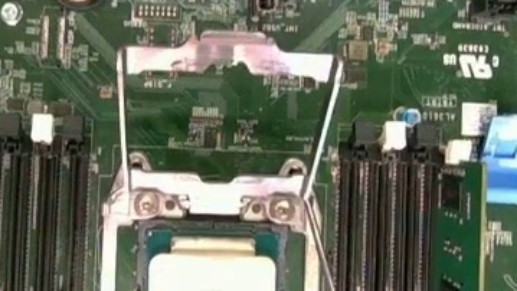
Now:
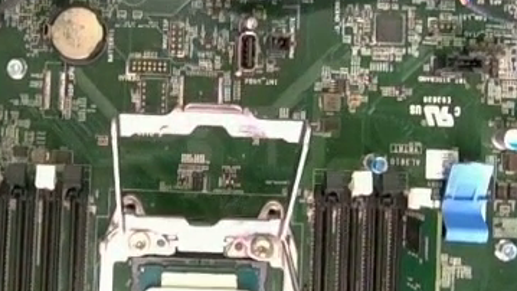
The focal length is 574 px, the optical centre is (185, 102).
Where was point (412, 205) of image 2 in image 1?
[450, 160]
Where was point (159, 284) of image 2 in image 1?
[168, 249]
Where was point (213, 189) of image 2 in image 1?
[228, 146]
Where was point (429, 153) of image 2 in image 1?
[465, 107]
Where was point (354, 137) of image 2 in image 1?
[383, 89]
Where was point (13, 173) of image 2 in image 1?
[6, 125]
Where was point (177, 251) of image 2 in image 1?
[189, 213]
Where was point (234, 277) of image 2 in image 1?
[251, 241]
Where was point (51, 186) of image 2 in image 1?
[48, 139]
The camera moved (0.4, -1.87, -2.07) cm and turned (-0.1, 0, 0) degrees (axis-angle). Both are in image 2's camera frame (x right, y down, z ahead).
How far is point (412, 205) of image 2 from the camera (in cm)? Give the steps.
In image 1: (450, 160)
Lens distortion: small
With the camera's turn undone = (450, 160) rotated by (0.1, 0, 0) degrees = (450, 159)
Shift in y = 159 − 205 = -46 px
Pixels from centre = 159 − 102 = 57 px
Depth = (focal length × move down − pixels from centre × move ahead) ÷ shift = (574 × (-1.87) − 57 × (-2.07)) ÷ (-46) = (-1073.38 − (-117.99)) ÷ (-46) = -955.39 ÷ (-46) = 20.8 cm
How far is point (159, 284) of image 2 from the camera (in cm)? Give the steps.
In image 1: (168, 249)
Lens distortion: small
With the camera's turn undone = (168, 249) rotated by (0.1, 0, 0) degrees = (168, 248)
Shift in y = 248 − 284 = -36 px
Pixels from centre = 248 − 102 = 146 px
Depth = (focal length × move down − pixels from centre × move ahead) ÷ shift = (574 × (-1.87) − 146 × (-2.07)) ÷ (-36) = (-1073.38 − (-302.22)) ÷ (-36) = -771.16 ÷ (-36) = 21.4 cm
